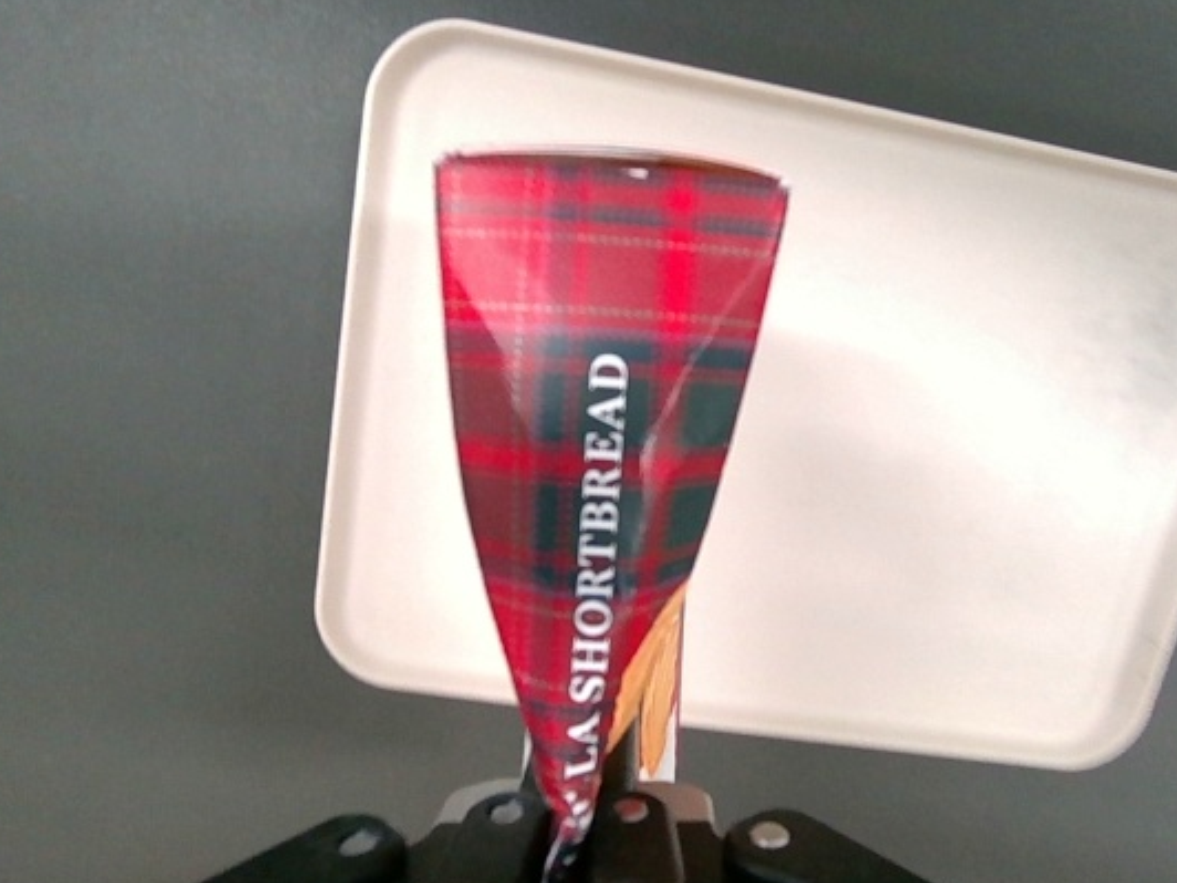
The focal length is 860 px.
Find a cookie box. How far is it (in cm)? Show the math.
Location: (602, 465)
Opposite edges: (610, 156), (610, 753)
Span in the image = 753 − 156 = 597 px
True span ≈ 7.7 cm
Depth = focal length × true span / span in the image = 860 × 7.7 / 597 = 11.1 cm
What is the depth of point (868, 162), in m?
0.337
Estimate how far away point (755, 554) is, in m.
0.371
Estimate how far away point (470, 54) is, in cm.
31.7
